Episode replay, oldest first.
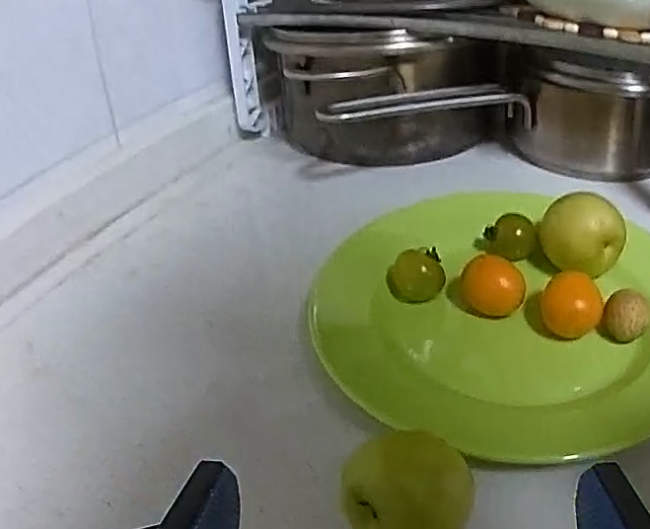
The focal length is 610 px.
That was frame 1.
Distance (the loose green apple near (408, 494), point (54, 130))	37.4 centimeters
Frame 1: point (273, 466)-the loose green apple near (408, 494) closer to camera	the loose green apple near (408, 494)
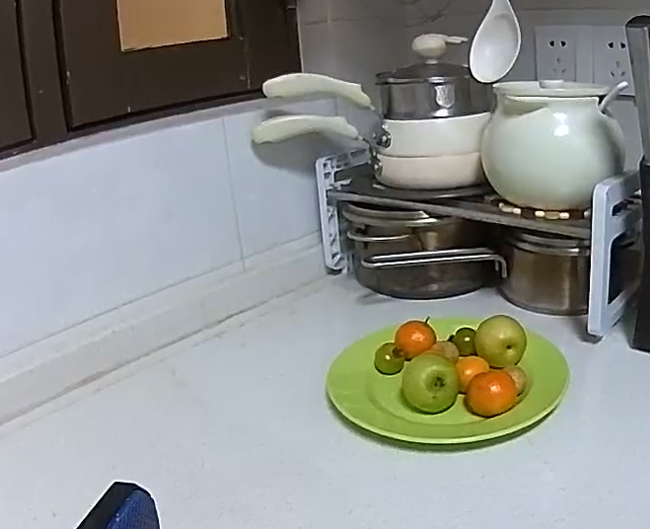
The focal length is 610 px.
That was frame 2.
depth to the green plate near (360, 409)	50.3 centimeters
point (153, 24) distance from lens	71.7 centimeters
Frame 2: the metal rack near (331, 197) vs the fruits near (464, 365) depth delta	28.3 centimeters
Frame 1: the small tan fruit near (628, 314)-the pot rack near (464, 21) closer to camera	the small tan fruit
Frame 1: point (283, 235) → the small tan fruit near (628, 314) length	23.7 centimeters
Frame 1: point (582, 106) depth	41.5 centimeters
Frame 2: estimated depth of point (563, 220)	58.2 centimeters
